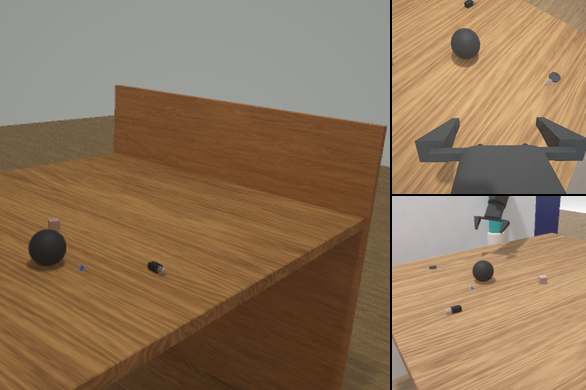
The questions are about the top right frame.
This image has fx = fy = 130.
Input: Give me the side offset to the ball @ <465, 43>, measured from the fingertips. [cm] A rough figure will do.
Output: For the ball @ <465, 43>: 6 cm left.
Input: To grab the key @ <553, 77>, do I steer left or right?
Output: Should be right.
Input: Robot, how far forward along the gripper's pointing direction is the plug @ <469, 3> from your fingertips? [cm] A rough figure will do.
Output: Close to 33 cm.
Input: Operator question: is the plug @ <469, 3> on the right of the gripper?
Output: no
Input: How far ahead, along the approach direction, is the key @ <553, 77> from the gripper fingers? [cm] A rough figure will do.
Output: 18 cm in the pointing direction.
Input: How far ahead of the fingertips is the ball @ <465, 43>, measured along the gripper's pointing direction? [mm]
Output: Around 154 mm forward.
